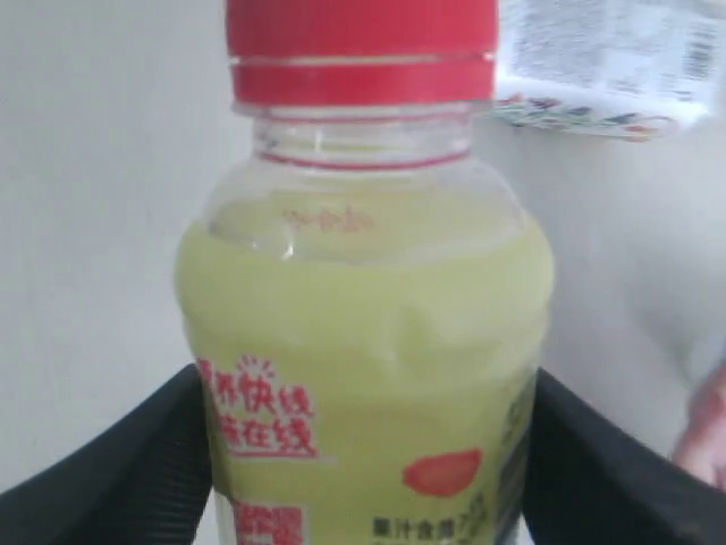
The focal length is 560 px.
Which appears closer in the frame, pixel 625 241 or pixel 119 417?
pixel 119 417

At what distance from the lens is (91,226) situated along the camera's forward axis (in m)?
0.269

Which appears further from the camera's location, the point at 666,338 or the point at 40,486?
the point at 666,338

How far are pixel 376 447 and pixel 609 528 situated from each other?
1.32 inches

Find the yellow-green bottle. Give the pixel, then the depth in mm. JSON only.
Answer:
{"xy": [363, 342], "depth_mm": 73}

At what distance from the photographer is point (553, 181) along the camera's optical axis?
31.7 centimetres

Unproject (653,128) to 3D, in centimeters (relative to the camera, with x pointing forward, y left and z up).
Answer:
(27.2, -14.1, 5.8)

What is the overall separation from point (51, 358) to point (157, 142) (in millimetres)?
115

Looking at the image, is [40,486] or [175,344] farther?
[175,344]

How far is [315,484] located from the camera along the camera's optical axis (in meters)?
0.081

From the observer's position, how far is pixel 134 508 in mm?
79

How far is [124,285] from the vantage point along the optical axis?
274mm

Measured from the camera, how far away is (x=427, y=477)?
8.1 centimetres

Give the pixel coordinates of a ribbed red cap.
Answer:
(361, 47)

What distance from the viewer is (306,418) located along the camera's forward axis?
0.077 meters

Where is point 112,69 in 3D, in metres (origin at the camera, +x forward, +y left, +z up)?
(0.264, 0.116, 0.084)

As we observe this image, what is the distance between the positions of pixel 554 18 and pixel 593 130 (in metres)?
0.073

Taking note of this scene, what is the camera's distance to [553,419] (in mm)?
96

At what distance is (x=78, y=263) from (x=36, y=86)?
8.3cm
